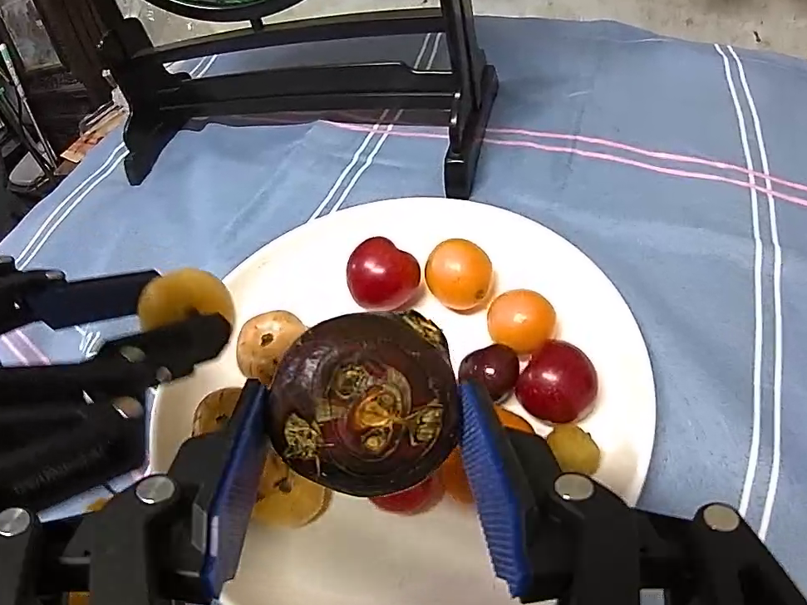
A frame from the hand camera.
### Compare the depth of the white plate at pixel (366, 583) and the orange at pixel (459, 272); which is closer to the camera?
The white plate.

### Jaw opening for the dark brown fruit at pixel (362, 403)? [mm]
42 mm.

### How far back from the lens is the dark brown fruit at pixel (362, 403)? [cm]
10.5 cm.

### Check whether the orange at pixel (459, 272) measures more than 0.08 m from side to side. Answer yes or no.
No.

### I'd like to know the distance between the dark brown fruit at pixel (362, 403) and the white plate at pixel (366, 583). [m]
0.150 m.

